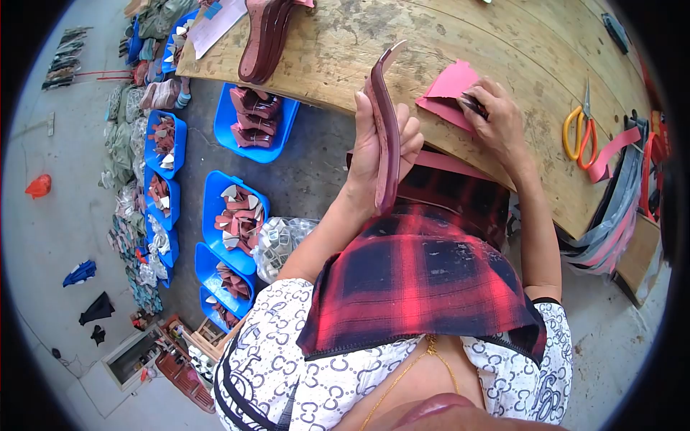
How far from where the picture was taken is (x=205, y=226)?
1.32 meters

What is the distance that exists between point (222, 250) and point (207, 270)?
41.7 centimetres

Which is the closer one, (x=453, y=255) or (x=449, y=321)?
(x=449, y=321)

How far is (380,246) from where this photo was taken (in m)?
0.22

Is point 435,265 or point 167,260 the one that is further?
point 167,260

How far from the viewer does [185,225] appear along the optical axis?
5.307 feet

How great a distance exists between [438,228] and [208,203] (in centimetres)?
137.4

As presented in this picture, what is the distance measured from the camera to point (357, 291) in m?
0.18

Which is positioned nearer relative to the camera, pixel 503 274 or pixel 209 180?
pixel 503 274

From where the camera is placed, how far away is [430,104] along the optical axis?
271 mm

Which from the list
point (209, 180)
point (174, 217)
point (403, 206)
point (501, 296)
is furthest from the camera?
point (174, 217)

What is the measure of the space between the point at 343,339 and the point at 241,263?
1376 millimetres

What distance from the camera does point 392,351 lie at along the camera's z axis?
0.435ft

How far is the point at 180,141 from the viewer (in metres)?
1.21

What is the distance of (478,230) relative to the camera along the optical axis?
14.70 inches

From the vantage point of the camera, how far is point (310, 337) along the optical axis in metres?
0.15

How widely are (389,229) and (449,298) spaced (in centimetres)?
14.3

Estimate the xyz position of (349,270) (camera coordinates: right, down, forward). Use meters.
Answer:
(0.009, 0.057, 0.208)

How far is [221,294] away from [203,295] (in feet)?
0.96

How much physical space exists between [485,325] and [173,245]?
2.28 meters

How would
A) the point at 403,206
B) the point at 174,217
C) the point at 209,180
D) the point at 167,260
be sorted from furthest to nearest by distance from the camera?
the point at 167,260, the point at 174,217, the point at 209,180, the point at 403,206

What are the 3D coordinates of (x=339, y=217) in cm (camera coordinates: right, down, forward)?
(-0.2, 0.8, 30.0)

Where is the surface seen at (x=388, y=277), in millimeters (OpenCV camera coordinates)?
(43, 59, 188)
